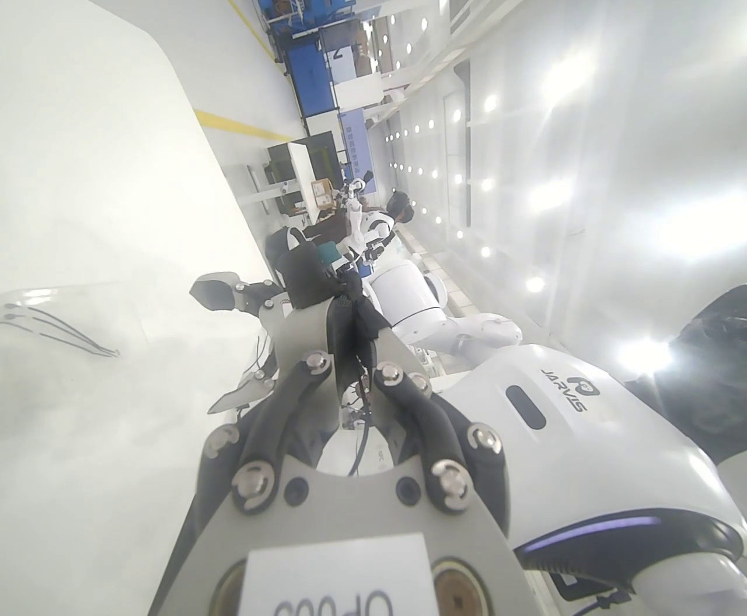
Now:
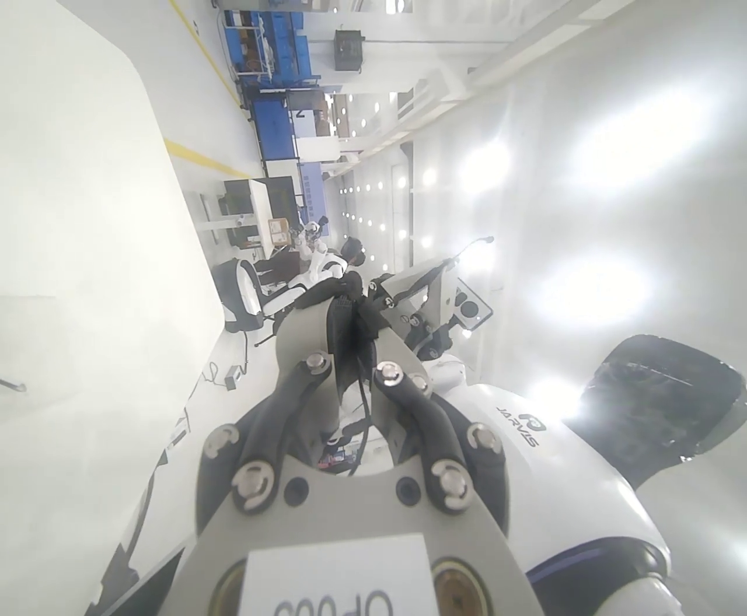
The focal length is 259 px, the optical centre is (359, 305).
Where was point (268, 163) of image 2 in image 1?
[308, 120]
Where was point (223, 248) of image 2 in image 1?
[274, 218]
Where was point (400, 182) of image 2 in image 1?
[455, 115]
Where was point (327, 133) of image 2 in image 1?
[368, 71]
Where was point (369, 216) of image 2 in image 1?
[419, 163]
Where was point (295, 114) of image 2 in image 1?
[332, 56]
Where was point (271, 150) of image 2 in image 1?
[310, 104]
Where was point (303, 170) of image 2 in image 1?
[345, 120]
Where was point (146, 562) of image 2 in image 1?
hidden
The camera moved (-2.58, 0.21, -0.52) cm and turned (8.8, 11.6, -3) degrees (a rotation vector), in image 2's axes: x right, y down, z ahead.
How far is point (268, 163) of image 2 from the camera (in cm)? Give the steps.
Same point in image 1: (308, 120)
Lens distortion: small
With the camera's turn undone = (308, 120) rotated by (-8.8, -11.6, 3) degrees = (267, 163)
Disparity in x = 267 - 268 = -1 px, too small to triangulate
Estimated depth ≈ 583.4 cm
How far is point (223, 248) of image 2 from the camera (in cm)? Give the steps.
Same point in image 1: (274, 218)
Lens distortion: small
With the camera's turn undone = (274, 218) rotated by (-8.8, -11.6, 3) degrees = (220, 249)
Disparity in x = 220 - 223 = -3 px, too small to triangulate
Estimated depth ≈ 288.5 cm
